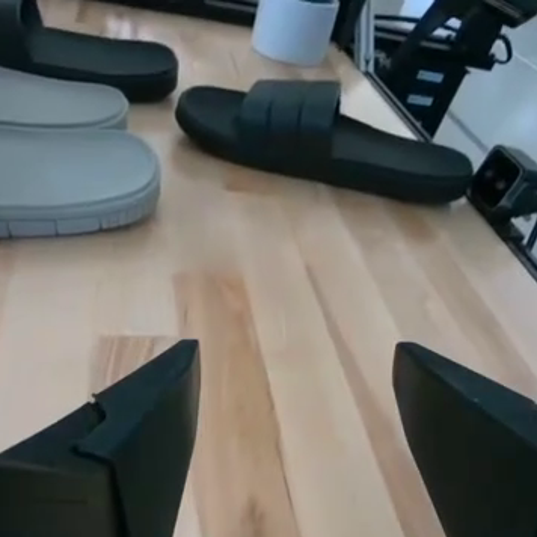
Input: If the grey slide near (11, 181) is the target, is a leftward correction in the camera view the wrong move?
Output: No.
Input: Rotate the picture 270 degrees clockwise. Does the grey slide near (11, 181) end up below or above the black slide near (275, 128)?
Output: Below.
